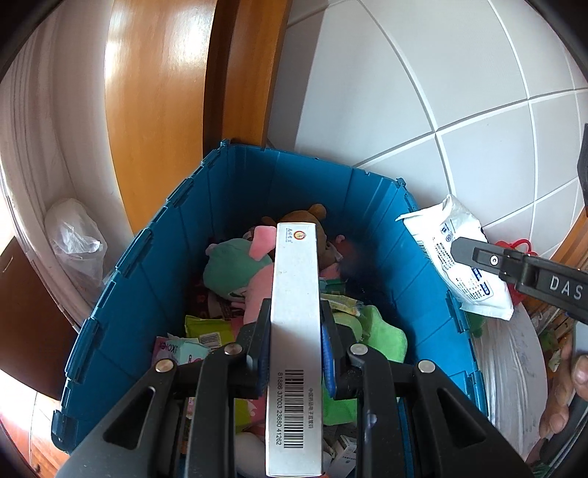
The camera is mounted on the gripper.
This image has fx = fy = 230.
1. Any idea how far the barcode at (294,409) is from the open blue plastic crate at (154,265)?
22.3 centimetres
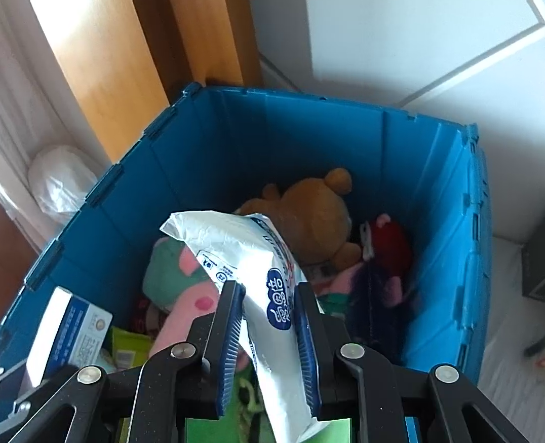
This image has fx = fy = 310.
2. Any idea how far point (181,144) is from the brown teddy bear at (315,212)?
21.0 centimetres
